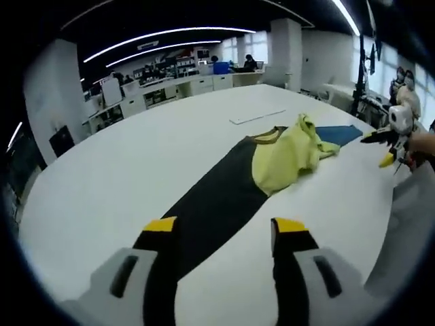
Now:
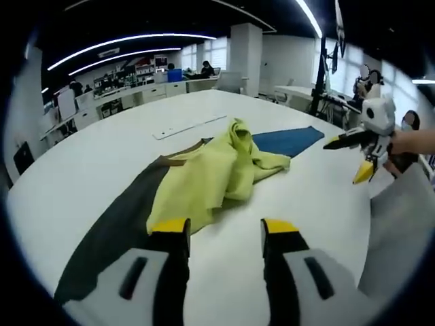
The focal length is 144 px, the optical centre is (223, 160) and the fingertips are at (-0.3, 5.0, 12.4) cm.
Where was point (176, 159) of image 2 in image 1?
[259, 139]
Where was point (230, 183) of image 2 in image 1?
[308, 157]
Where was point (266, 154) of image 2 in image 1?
[323, 142]
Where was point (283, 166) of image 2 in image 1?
[335, 151]
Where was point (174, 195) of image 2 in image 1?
[272, 161]
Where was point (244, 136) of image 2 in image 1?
[309, 127]
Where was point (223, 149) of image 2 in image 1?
[301, 134]
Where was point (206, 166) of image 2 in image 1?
[294, 143]
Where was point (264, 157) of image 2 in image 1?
[323, 144]
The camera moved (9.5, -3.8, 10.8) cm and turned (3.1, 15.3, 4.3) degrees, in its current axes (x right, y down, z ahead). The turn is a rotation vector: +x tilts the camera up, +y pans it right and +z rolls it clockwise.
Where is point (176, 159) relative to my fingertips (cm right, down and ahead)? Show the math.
Match in image 1: (259, 139)
Lens distortion: too large to triangulate
Depth ≈ 30.7 cm
Right of the camera ≈ -10.5 cm
Down from the camera ≈ -0.2 cm
Offset = (right, down, depth) - fingertips = (-10.5, -0.2, 30.7) - (-0.3, 5.0, 12.4) = (-10.2, -5.2, 18.3) cm
Is that point where the fingertips would close? no
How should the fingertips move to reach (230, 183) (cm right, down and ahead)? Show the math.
Match in image 1: (308, 157)
Lens distortion: too large to triangulate
Depth ≈ 22.6 cm
Right of the camera = (x - centre x) · depth / focal length = (230 - 223) · 22.6 / 144 = 1.1 cm
Down from the camera = (y - centre y) · depth / focal length = (183 - 160) · 22.6 / 144 = 3.6 cm
Offset = (right, down, depth) - fingertips = (1.1, 3.6, 22.6) - (-0.3, 5.0, 12.4) = (1.4, -1.4, 10.2) cm
Is that point where the fingertips would close? no
